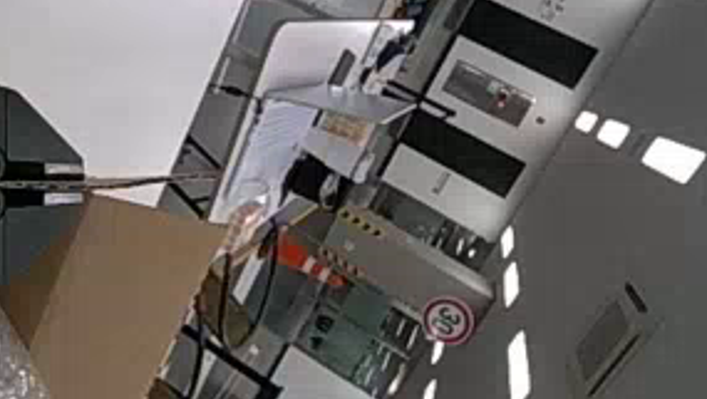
The depth of the point at [651, 360] is 3.47 meters.
The camera is separated from the point at [246, 102] by 0.98 meters.
Compared with the point at [318, 266], the point at [351, 395] is farther from the lens by 5.59 meters.
In this photo, of the point at [658, 328] and the point at [487, 197], the one closer to the camera is the point at [658, 328].
Seen from the camera, the point at [50, 350] lies at a depth of 0.27 meters.
